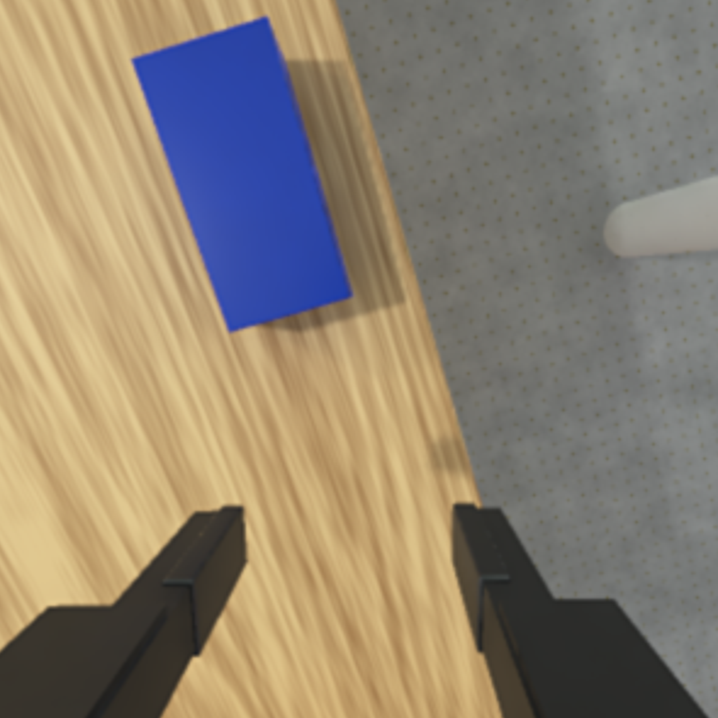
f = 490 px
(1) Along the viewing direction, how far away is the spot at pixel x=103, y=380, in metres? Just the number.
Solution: 0.264
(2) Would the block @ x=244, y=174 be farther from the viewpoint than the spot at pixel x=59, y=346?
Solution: No
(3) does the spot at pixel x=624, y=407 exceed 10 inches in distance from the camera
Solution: Yes
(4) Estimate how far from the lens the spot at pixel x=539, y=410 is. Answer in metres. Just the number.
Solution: 0.885
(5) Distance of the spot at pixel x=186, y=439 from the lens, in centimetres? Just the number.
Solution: 26.7
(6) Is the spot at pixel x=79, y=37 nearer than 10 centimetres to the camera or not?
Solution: No
